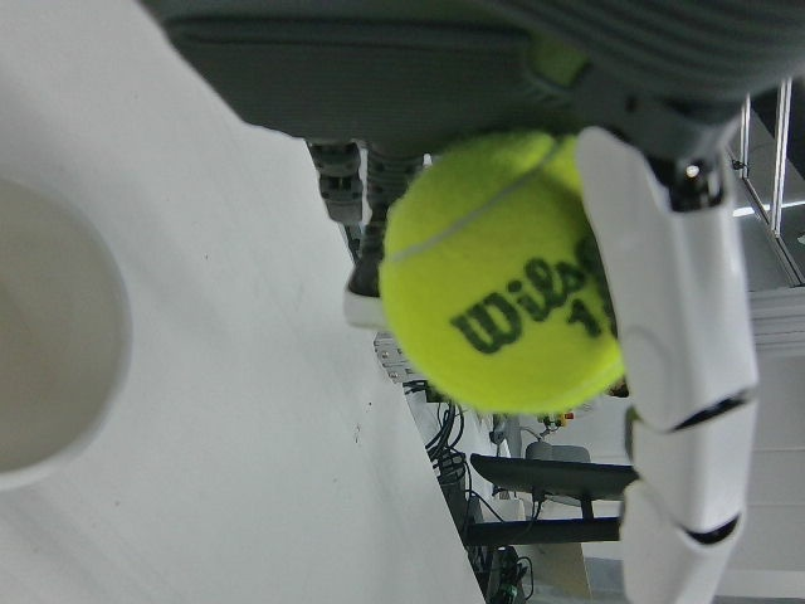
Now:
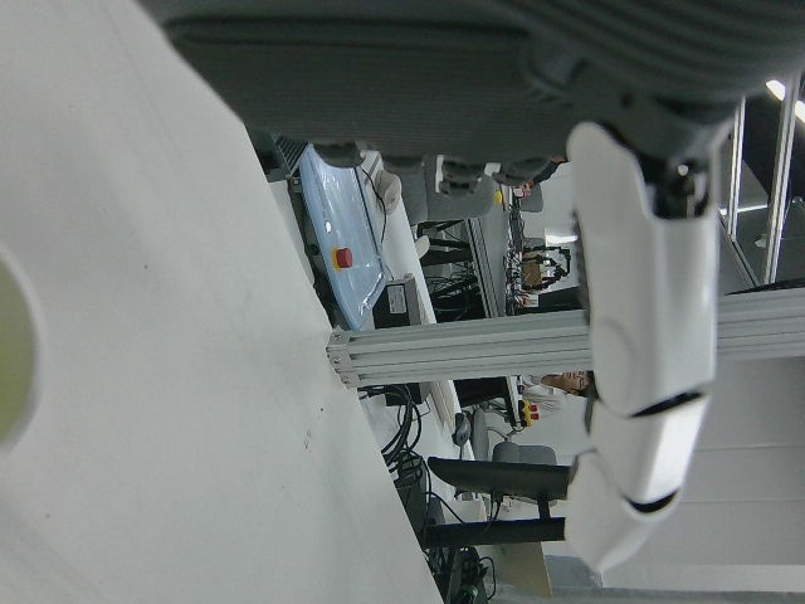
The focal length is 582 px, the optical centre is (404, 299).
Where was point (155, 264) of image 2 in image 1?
[215, 255]
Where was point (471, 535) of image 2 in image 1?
[511, 534]
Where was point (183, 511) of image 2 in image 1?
[242, 502]
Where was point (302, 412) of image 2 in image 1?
[352, 405]
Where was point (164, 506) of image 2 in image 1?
[224, 497]
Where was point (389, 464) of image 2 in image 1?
[432, 461]
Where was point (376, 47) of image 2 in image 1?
on the gripper
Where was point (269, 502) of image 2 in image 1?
[322, 496]
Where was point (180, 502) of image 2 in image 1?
[239, 493]
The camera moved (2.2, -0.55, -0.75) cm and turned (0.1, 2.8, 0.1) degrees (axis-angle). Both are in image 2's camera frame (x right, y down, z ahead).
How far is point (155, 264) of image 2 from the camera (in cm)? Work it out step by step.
In image 1: (215, 255)
Lens distortion: small
Corrected for the turn = (215, 255) rotated by (-0.1, -2.8, -0.1) degrees = (183, 256)
Shift in x = 183 − 155 = 28 px
Pixels from centre = 183 − 404 = -221 px
Depth = (focal length × move right − pixels from centre × move ahead) / shift = (582 × 2.2 − (-221) × (-0.75)) / 28 = (1280.4 − 165.75) / 28 = 1114.65 / 28 = 39.8 cm
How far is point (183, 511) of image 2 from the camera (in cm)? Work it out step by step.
In image 1: (242, 502)
Lens distortion: small
Corrected for the turn = (242, 502) rotated by (-0.1, -2.8, -0.1) degrees = (211, 507)
Shift in x = 211 − 183 = 28 px
Pixels from centre = 211 − 404 = -193 px
Depth = (focal length × move right − pixels from centre × move ahead) / shift = (582 × 2.2 − (-193) × (-0.75)) / 28 = (1280.4 − 144.75) / 28 = 1135.65 / 28 = 40.6 cm
